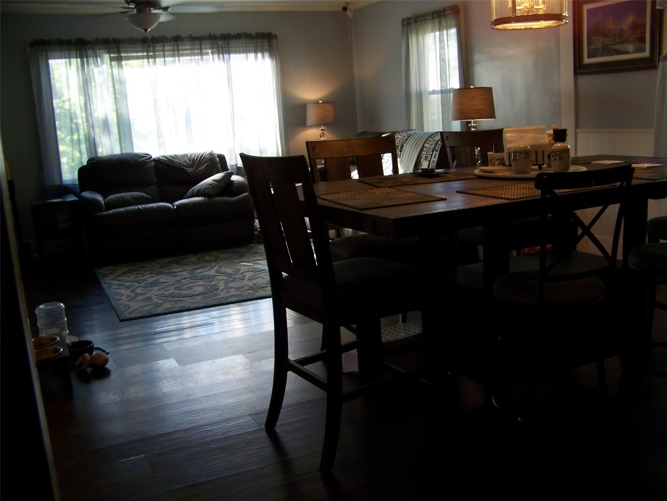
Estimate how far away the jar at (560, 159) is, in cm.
280.7
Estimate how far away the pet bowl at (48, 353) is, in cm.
316.7
